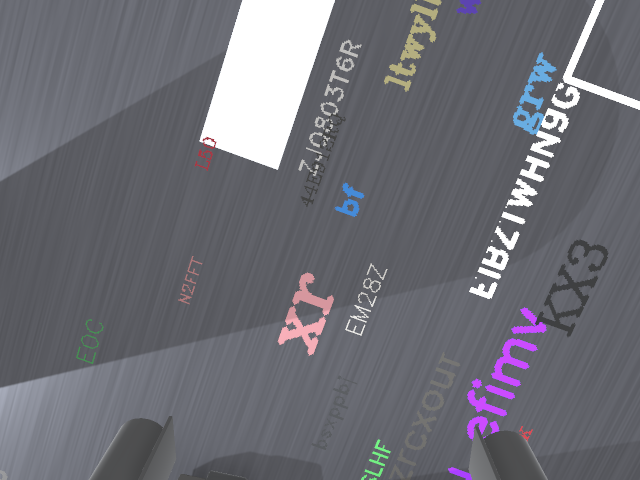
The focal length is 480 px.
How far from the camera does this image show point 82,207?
19.0 cm

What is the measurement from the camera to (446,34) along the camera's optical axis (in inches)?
6.80

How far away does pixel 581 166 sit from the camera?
0.583ft

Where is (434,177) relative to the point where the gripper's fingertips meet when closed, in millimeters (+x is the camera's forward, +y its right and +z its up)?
(69, 42, 70)

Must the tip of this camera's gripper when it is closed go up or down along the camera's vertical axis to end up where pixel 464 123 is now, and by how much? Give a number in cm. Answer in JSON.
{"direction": "up", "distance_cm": 9.0}

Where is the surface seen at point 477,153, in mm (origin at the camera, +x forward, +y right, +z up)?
(179, 58, 32)

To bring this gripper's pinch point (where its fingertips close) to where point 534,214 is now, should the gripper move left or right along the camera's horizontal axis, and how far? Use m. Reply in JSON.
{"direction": "right", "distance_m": 0.080}

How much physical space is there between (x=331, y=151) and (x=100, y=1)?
100mm

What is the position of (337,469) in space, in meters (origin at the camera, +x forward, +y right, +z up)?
(0.203, 0.007, -0.096)

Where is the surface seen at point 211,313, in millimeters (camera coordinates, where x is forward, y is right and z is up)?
(195, -44, -30)

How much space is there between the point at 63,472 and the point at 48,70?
167 mm

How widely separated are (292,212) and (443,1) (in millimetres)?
93

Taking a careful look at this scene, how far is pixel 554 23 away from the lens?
0.170 metres

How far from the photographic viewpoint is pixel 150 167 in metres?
0.186

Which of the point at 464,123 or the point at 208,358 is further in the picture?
the point at 208,358

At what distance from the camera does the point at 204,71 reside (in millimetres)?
179

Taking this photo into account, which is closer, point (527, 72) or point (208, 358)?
point (527, 72)

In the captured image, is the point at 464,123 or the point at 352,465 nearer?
the point at 464,123

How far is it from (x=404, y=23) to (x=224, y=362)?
0.147 metres

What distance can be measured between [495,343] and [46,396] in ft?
0.613

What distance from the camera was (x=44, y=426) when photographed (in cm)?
20.7

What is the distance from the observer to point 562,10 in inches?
6.67

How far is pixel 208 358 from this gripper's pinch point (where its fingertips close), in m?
0.097

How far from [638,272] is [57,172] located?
226 mm

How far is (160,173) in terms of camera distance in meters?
0.186
